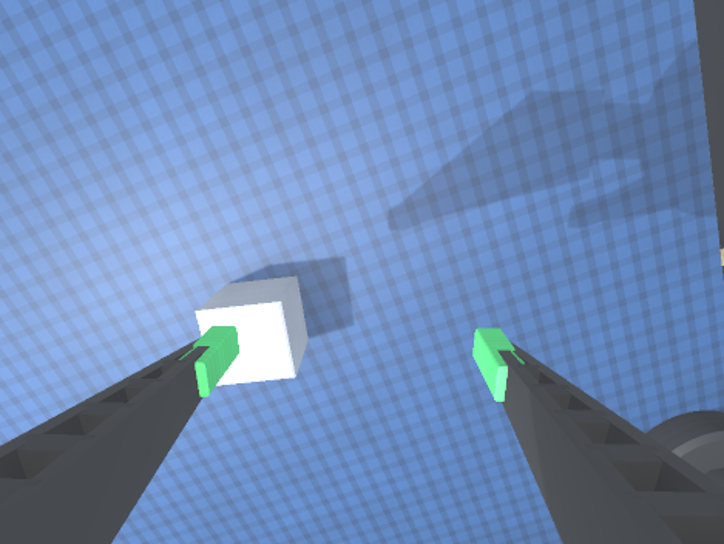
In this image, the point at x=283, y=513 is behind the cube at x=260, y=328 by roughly eighty-five millimetres.
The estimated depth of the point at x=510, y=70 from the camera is one hundred sixty-one millimetres.
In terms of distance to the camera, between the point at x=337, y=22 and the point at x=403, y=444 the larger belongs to the point at x=403, y=444.
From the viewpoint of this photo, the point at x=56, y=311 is two hundred one millimetres away.
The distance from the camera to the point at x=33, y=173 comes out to one hundred seventy-nine millimetres.
